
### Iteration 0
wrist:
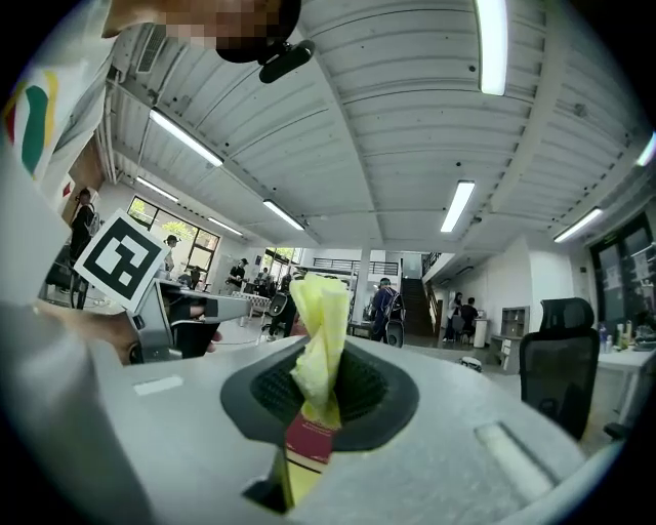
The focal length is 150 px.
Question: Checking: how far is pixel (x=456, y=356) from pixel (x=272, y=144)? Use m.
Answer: 5.07 m

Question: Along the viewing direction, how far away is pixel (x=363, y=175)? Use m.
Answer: 1.81 m

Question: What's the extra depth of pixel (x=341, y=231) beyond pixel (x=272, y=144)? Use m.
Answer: 2.19 m


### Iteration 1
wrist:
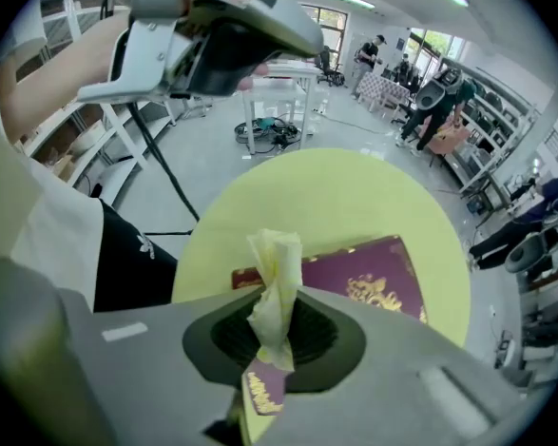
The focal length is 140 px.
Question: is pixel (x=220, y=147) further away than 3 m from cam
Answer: No

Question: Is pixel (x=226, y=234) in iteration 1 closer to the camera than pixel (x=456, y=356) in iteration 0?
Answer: Yes

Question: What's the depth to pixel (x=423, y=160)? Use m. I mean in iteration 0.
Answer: 1.50 m


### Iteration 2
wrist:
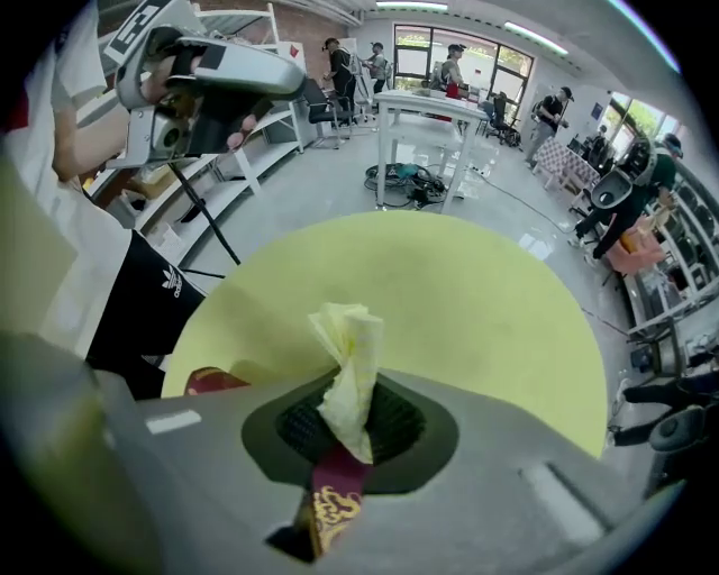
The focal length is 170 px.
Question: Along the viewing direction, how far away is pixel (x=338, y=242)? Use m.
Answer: 0.19 m

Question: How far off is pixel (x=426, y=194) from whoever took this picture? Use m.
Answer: 1.22 m

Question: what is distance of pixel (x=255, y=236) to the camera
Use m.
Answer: 1.20 m

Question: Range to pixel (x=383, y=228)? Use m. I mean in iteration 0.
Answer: 3.34 m

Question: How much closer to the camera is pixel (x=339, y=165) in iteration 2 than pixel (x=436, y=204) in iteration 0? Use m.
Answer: 0.54 m

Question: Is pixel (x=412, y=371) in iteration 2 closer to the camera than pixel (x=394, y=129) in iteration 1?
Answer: Yes

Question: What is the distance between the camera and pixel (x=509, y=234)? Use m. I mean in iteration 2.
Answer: 1.11 m

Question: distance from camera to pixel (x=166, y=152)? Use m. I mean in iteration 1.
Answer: 1.33 m

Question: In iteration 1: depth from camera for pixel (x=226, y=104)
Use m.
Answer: 1.93 m

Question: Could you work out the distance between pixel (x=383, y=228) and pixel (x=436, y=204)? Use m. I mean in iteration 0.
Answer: 1.30 m

